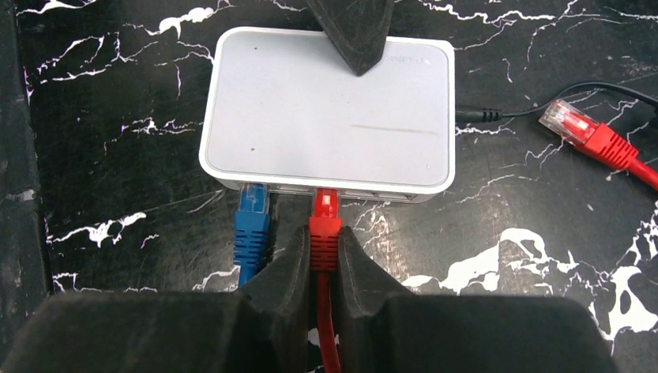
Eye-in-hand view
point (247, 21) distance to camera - 0.176 metres
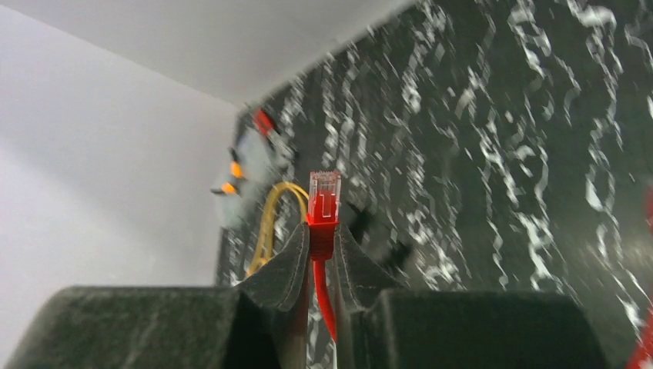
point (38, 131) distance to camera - 0.653 metres
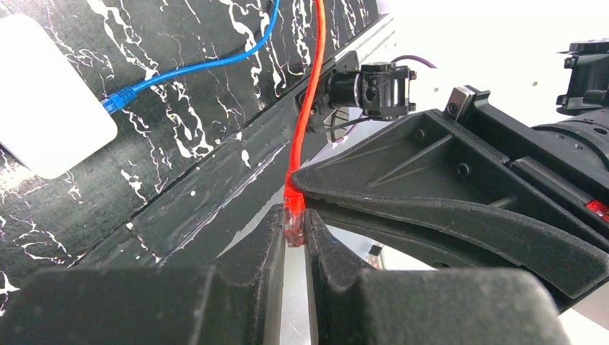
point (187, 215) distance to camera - 0.368 metres
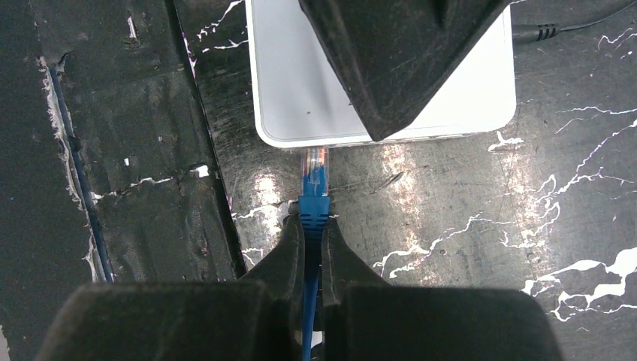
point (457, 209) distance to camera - 0.151 metres
